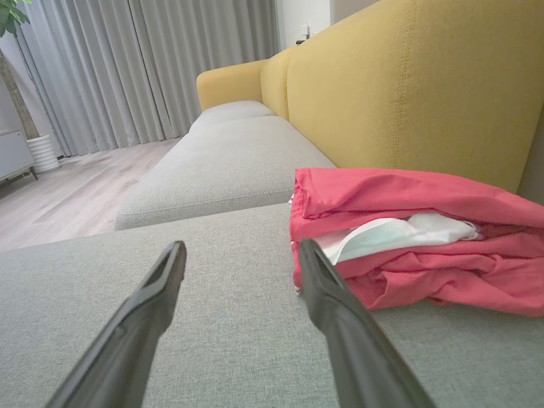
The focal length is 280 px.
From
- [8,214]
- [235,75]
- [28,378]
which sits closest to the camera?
[28,378]

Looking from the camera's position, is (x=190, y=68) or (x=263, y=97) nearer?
(x=263, y=97)

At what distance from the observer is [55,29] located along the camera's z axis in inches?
115.92

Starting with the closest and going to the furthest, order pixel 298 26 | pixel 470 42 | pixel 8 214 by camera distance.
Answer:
pixel 470 42 → pixel 8 214 → pixel 298 26

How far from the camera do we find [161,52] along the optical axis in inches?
125.99

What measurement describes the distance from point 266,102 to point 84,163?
2.125m

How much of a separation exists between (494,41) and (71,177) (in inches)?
113.83

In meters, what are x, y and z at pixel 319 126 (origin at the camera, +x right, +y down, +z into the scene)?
(0.156, -0.256, 0.975)

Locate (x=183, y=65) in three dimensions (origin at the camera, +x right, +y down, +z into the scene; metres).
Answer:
(-1.034, -1.622, 3.281)

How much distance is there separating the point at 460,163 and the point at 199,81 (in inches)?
102.23

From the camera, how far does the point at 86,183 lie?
6.970ft

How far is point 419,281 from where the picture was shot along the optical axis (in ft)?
0.672

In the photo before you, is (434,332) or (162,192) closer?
(434,332)

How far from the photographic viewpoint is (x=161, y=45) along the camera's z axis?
317.2 centimetres

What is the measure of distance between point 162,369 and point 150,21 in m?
3.817

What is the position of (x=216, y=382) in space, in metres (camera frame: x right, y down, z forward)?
(-0.036, 0.120, 0.174)

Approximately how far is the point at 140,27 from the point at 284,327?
3.834m

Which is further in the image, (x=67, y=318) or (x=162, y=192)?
(x=162, y=192)

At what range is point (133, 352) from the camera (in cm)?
6.2

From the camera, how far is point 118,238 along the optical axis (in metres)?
0.391

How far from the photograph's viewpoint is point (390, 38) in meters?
0.540

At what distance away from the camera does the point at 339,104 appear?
0.777 metres

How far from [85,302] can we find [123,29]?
3778 millimetres
